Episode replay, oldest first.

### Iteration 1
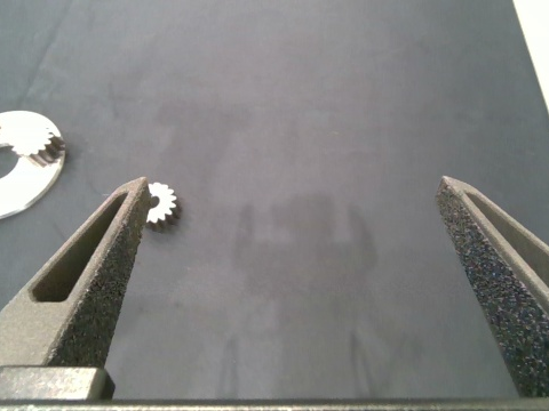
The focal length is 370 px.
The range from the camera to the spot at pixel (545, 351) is 8 cm.

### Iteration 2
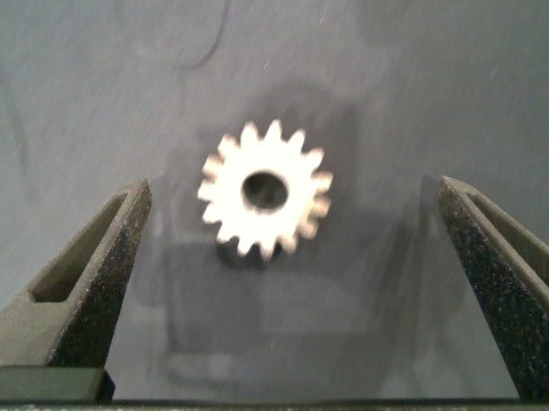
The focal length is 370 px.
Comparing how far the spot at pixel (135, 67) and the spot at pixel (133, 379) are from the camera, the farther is the spot at pixel (133, 379).

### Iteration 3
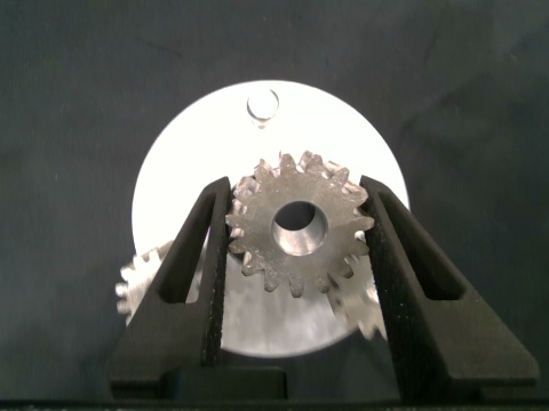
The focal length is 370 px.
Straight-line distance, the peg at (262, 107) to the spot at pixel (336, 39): 6 cm.
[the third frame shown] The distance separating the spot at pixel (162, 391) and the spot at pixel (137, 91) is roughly 16 cm.

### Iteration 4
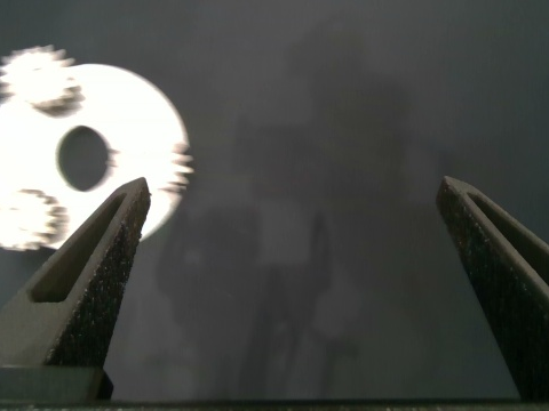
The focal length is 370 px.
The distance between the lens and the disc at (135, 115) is 28 cm.
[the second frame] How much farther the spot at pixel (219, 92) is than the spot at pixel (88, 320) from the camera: 6 cm.
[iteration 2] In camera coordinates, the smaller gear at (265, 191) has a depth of 13 cm.
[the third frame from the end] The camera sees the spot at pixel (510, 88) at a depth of 13 cm.
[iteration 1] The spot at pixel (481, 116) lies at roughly 42 cm from the camera.
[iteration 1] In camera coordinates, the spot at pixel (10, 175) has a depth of 39 cm.
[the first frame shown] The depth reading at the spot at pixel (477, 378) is 31 cm.
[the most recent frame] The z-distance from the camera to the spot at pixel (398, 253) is 31 cm.
